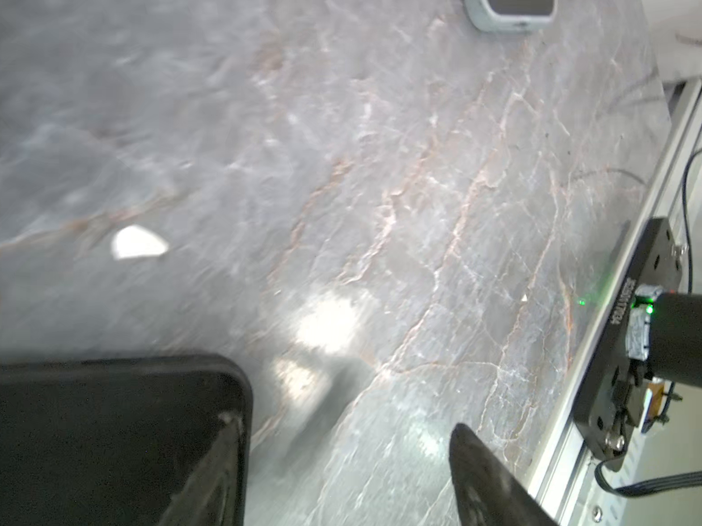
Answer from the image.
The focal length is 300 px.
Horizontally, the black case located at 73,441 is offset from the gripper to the left.
